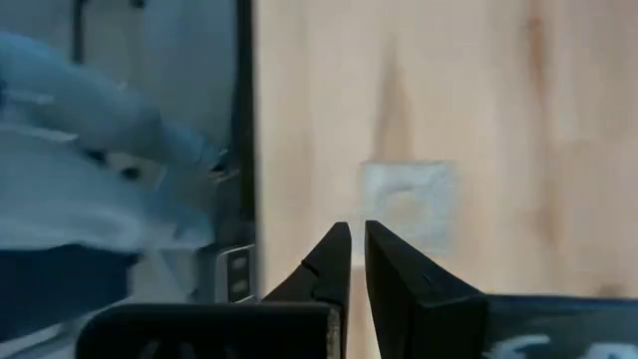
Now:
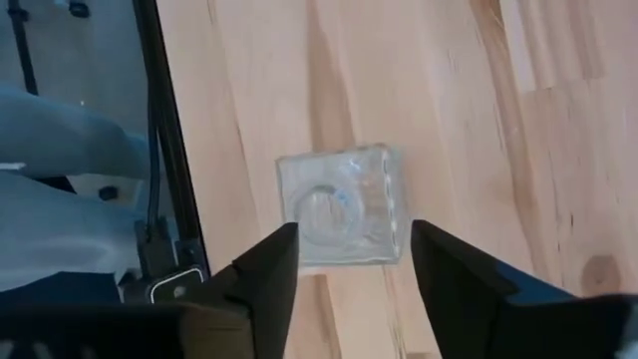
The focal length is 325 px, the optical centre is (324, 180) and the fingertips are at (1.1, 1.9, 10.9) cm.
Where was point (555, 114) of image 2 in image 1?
[585, 162]
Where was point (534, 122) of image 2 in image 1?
[567, 166]
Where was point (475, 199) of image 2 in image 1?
[509, 221]
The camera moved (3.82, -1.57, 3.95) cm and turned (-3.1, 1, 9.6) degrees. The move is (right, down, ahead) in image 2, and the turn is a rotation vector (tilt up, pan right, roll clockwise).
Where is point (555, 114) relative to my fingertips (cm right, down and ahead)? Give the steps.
In image 1: (585, 162)
Lens distortion: small
With the camera's turn undone = (585, 162) rotated by (3.1, -1, -9.6) degrees = (570, 102)
Parallax in x = 570 − 555 = 15 px
Pixels from centre = 570 − 324 = 246 px
Depth = (focal length × move right − pixels from centre × move ahead) / parallax = (325 × 3.82 − 246 × 3.95) / 15 = (1241.5 − 971.7) / 15 = 269.8 / 15 = 18.0 cm
Right of the camera ≈ 13.0 cm
Down from the camera ≈ -3.7 cm
From the fingertips = (right, down, depth) − fingertips = (13.0, -3.7, 18.0) − (1.1, 1.9, 10.9) = (11.9, -5.6, 7.1) cm
If I closed now, would that point be between the fingertips? no
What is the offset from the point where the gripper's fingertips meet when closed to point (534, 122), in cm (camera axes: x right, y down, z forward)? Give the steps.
In image 1: (567, 166)
Lens distortion: small
With the camera's turn undone = (567, 166) rotated by (3.1, -1, -9.6) degrees = (553, 109)
Parallax in x = 553 − 534 = 19 px
Pixels from centre = 553 − 324 = 229 px
Depth = (focal length × move right − pixels from centre × move ahead) / parallax = (325 × 3.82 − 229 × 3.95) / 19 = (1241.5 − 904.55) / 19 = 336.95 / 19 = 17.7 cm
Right of the camera = (x − centre x) × depth / focal length = (534 − 324) × 17.7 / 325 = 11.4 cm
Down from the camera = (y − centre y) × depth / focal length = (122 − 180) × 17.7 / 325 = -3.2 cm
From the fingertips = (right, down, depth) − fingertips = (11.4, -3.2, 17.7) − (1.1, 1.9, 10.9) = (10.3, -5.1, 6.8) cm
If I closed now, would that point be between the fingertips? no
